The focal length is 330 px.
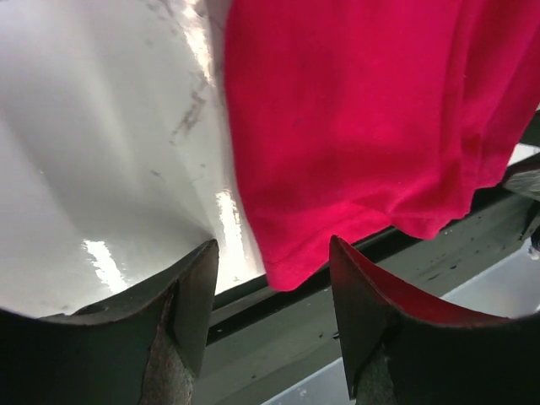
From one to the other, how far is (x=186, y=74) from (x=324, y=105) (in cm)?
5.4

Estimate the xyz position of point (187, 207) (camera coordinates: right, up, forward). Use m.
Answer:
(-0.035, -0.001, 0.133)

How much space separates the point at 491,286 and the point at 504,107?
0.321 m

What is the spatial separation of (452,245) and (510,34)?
0.600 feet

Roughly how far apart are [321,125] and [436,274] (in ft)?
0.762

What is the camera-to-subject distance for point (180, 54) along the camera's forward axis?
0.099 metres

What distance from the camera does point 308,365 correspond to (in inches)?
10.73

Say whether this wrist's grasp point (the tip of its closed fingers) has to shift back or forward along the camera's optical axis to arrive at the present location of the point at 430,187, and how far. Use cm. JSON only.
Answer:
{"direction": "forward", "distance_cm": 2.4}

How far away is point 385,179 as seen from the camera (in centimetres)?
15.6

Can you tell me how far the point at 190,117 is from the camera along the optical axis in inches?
4.41

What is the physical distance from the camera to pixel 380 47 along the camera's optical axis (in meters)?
0.126

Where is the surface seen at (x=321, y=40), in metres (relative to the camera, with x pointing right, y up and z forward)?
(0.016, 0.057, 0.114)

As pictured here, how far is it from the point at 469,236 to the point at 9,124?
323mm

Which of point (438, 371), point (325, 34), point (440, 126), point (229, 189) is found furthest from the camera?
point (440, 126)

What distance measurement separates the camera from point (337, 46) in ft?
0.388

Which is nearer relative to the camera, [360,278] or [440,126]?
[360,278]

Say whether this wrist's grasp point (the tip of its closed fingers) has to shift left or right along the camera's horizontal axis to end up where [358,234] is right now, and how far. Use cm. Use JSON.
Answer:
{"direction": "right", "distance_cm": 4.8}

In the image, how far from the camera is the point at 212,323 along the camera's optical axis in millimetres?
187

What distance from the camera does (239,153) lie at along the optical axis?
12.8cm

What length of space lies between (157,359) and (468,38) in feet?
0.553

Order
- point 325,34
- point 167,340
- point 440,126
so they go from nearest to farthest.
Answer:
point 167,340, point 325,34, point 440,126

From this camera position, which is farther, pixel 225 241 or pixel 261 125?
pixel 225 241

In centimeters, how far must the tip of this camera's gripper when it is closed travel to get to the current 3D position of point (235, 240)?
1.8

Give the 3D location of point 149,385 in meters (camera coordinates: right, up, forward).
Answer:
(-0.027, -0.039, 0.071)

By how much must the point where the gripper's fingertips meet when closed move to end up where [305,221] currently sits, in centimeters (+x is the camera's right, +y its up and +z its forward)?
(1.6, 1.0, 0.7)

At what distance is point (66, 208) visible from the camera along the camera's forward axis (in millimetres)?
109

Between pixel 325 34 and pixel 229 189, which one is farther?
pixel 229 189
